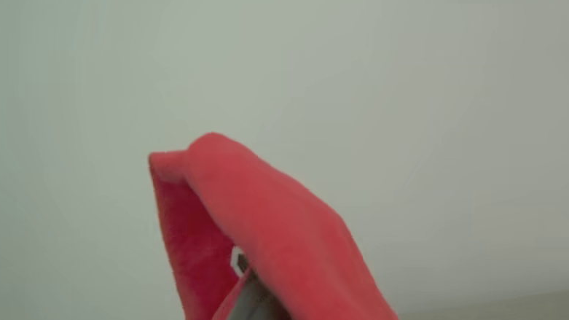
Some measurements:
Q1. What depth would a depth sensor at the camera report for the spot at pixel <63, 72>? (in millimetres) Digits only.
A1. 579

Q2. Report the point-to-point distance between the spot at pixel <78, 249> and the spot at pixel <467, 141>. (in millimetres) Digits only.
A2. 694

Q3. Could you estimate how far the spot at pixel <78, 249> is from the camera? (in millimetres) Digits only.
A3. 607

